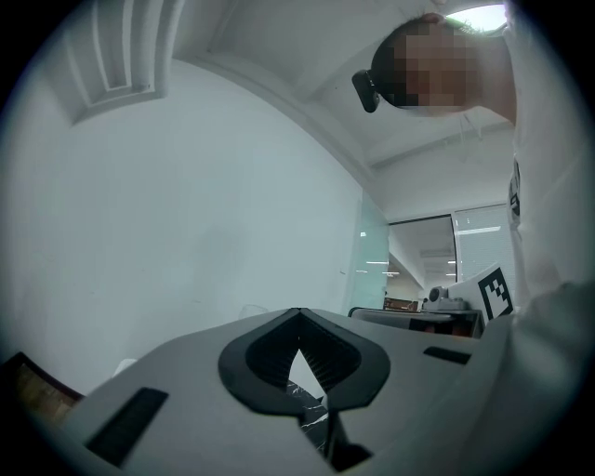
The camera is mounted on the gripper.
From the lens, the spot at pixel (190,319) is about 0.517 m away.
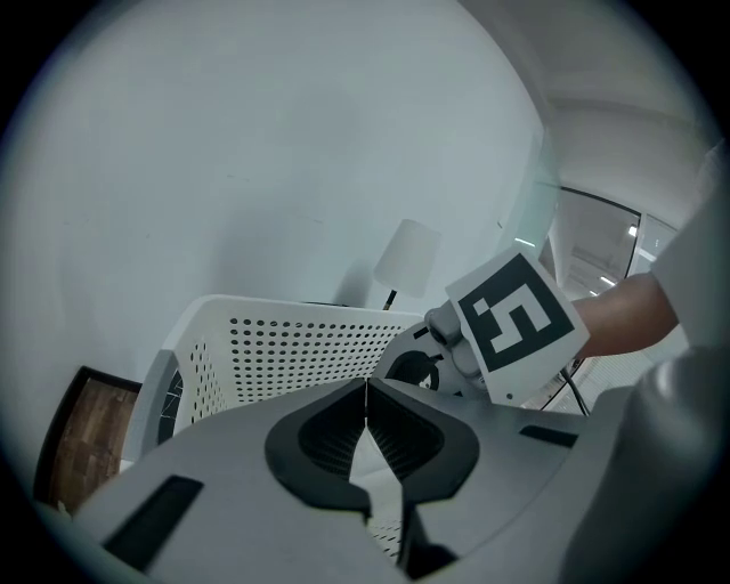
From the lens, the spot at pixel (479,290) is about 0.097 m away.
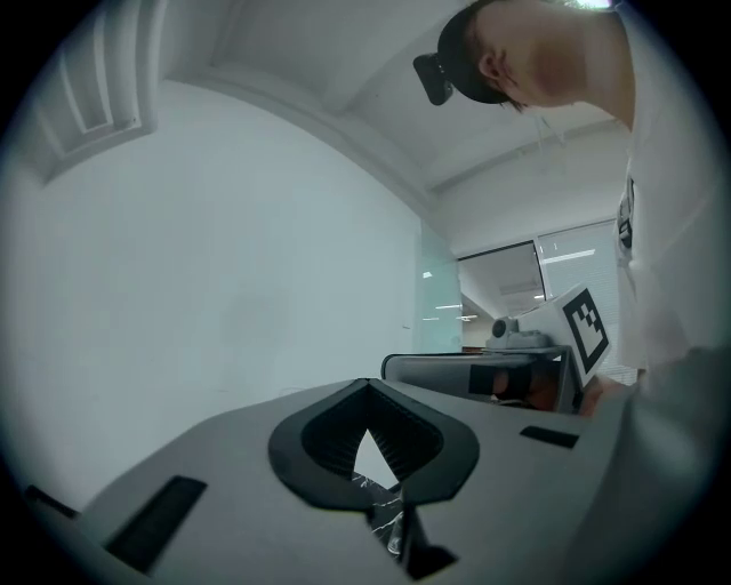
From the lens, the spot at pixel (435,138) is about 1.493 m away.
